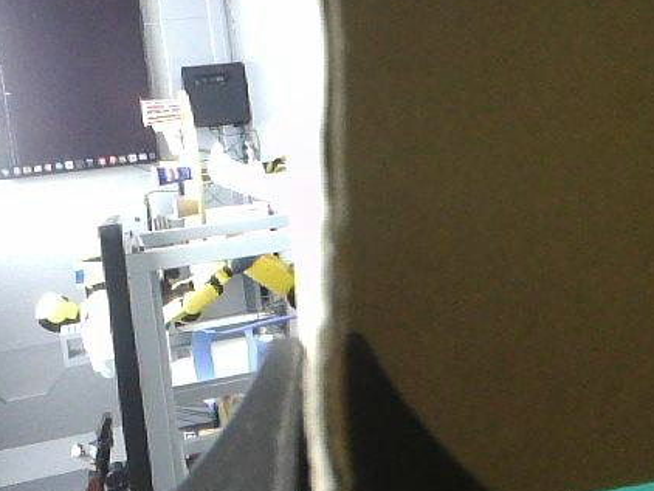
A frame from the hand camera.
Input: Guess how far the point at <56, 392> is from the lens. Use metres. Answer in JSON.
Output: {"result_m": 4.94}
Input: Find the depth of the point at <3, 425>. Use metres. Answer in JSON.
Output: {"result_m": 4.89}
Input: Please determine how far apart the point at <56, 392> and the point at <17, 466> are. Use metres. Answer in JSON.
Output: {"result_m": 0.52}
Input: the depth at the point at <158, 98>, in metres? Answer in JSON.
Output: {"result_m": 4.86}
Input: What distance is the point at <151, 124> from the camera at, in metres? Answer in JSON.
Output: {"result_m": 4.73}
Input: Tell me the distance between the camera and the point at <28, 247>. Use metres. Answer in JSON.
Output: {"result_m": 4.72}
